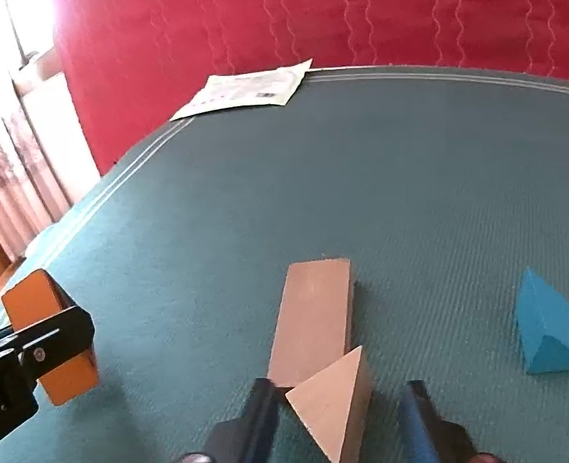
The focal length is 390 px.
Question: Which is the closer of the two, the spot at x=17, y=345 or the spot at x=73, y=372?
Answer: spot at x=17, y=345

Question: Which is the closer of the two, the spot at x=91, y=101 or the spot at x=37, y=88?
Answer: spot at x=91, y=101

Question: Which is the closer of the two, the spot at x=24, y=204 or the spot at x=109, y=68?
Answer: spot at x=109, y=68

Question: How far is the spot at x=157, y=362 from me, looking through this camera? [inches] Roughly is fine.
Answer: 6

